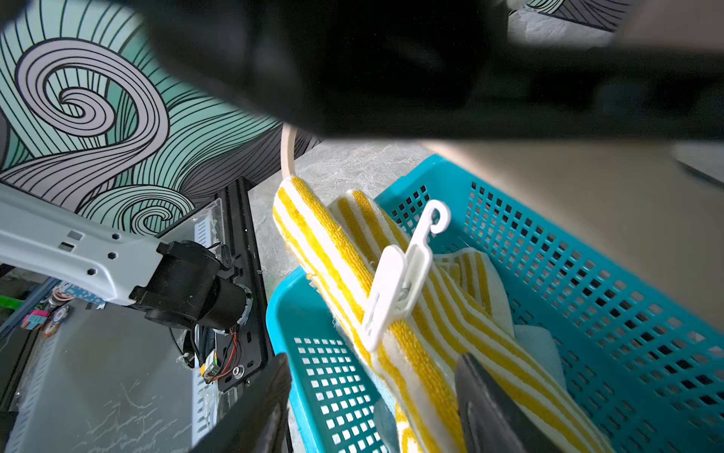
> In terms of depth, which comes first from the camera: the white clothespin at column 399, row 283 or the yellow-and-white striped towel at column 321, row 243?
the white clothespin
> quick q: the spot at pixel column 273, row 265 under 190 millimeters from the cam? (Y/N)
N
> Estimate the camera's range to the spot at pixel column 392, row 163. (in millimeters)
approx. 455 millimeters
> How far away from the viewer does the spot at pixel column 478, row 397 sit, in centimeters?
approx. 8.2 centimeters
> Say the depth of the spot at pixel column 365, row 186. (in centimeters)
approx. 45.0 centimeters
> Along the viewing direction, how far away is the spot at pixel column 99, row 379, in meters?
approx. 0.439 meters
